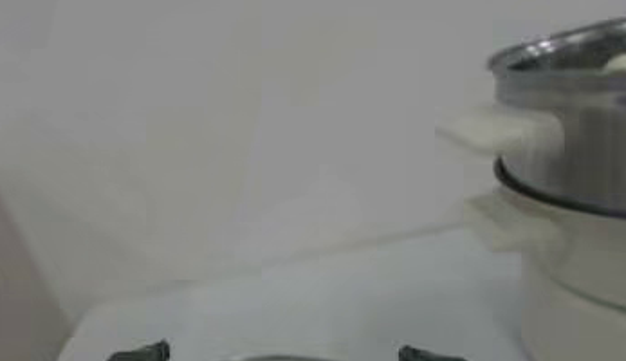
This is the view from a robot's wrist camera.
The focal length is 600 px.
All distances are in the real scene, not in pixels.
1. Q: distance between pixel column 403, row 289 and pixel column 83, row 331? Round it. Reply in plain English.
The estimated distance from pixel column 83, row 331 to pixel column 403, row 289 is 34 centimetres.
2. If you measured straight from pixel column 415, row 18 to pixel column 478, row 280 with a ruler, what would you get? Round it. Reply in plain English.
A string stretched from pixel column 415, row 18 to pixel column 478, row 280 would measure 28 centimetres.
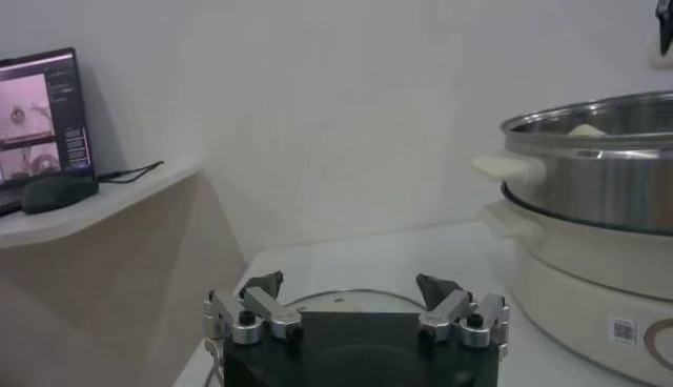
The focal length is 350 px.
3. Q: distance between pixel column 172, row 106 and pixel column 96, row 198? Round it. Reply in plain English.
The estimated distance from pixel column 96, row 198 to pixel column 172, row 106 is 24 centimetres.
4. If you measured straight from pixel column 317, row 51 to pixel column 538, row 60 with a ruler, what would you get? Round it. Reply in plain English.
A string stretched from pixel column 317, row 51 to pixel column 538, row 60 would measure 39 centimetres.
